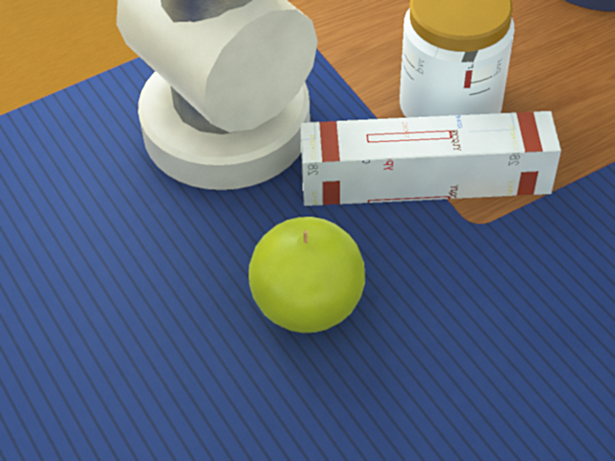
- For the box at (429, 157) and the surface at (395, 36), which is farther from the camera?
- The surface at (395, 36)
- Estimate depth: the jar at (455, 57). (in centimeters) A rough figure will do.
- 78 cm
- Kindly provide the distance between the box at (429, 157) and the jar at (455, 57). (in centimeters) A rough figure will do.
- 7 cm
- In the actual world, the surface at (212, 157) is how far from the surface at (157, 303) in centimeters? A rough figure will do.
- 11 cm
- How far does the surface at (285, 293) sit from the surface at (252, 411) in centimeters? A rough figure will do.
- 8 cm
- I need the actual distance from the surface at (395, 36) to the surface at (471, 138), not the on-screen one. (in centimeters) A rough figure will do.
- 18 cm
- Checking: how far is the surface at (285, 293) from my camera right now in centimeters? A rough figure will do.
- 70 cm
